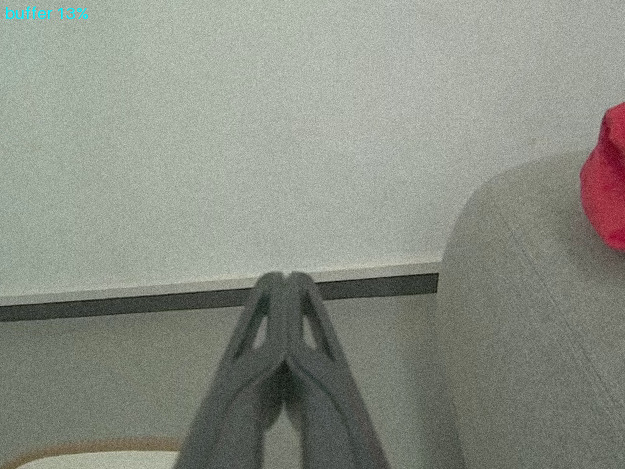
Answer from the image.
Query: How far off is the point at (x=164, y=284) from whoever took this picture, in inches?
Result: 33.2
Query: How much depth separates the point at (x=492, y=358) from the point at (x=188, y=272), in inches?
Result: 19.0
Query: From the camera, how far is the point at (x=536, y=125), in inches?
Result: 26.4
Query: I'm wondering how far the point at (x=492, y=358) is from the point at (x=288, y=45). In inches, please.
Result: 18.5
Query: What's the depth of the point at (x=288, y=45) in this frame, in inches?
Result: 24.8
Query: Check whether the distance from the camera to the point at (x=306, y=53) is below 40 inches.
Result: yes
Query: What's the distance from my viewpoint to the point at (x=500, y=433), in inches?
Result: 12.7
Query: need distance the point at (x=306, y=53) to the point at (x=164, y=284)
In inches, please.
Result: 18.4
